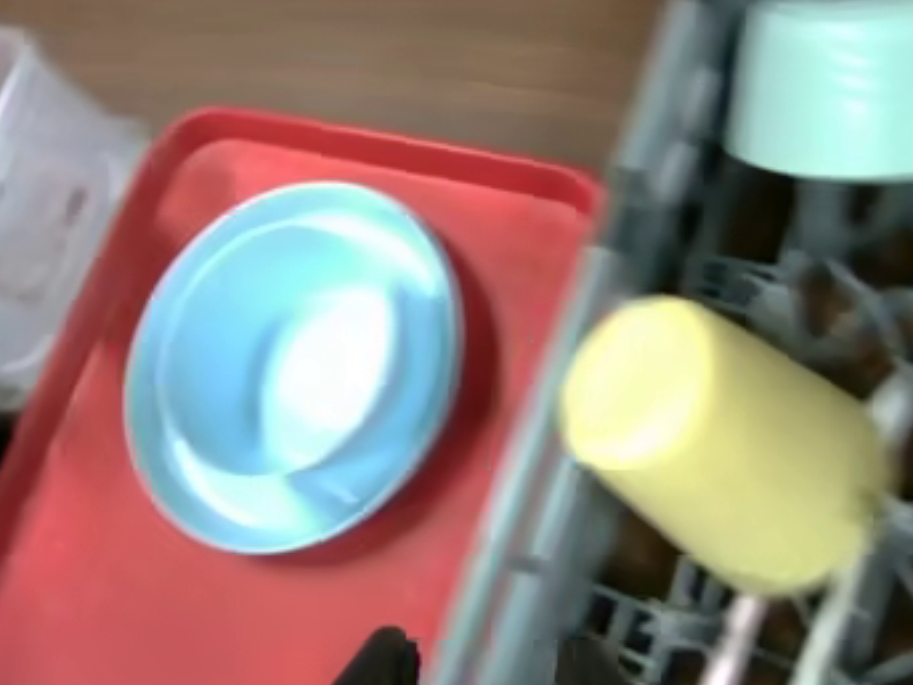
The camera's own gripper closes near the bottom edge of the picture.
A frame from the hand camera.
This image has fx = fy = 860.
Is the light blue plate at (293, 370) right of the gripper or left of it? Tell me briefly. Left.
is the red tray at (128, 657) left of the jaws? Yes
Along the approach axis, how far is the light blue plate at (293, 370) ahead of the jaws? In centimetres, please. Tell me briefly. Still 31.4 cm.
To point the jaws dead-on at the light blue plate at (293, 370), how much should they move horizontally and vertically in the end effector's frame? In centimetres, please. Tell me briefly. Move 9.7 cm to the left and 11.6 cm down.
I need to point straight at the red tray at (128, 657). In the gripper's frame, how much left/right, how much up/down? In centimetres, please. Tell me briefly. You'd move 17.5 cm to the left and 23.9 cm down.
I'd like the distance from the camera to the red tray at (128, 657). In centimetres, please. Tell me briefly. Looks like 41.9 cm.
